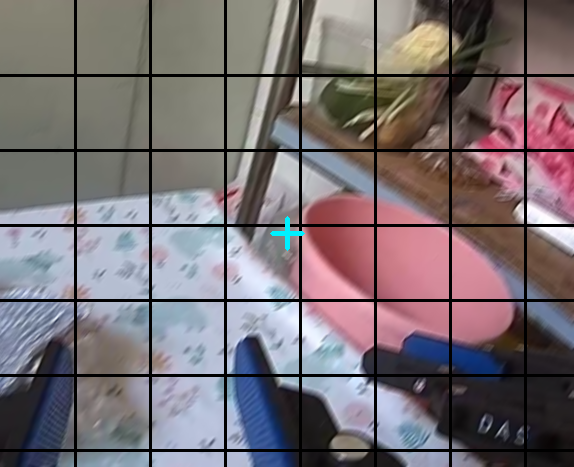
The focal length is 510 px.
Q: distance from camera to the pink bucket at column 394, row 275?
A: I'd say 58.2 cm.
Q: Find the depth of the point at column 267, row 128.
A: Roughly 80.5 cm from the viewpoint.
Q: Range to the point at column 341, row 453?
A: 8.2 cm from the camera.
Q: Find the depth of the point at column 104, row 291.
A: Roughly 35.9 cm.
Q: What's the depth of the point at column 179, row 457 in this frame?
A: 26.2 cm, roughly.
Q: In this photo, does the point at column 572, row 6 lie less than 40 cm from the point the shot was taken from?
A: No.
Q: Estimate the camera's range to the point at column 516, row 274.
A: Depth: 55.0 cm.
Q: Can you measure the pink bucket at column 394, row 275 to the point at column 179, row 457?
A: Straight line: 37.4 cm.
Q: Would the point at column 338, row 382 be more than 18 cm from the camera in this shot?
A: Yes.
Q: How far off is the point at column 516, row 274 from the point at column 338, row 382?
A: They're about 30.5 cm apart.
